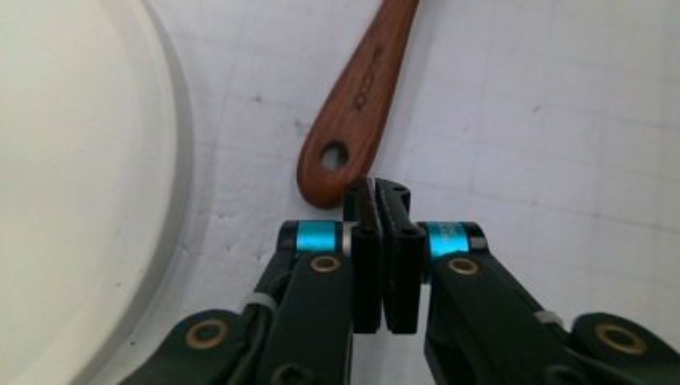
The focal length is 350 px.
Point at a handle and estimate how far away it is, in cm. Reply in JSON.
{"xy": [345, 132], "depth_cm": 11.5}
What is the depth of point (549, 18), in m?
0.14
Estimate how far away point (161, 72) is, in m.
0.12
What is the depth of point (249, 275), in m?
0.12
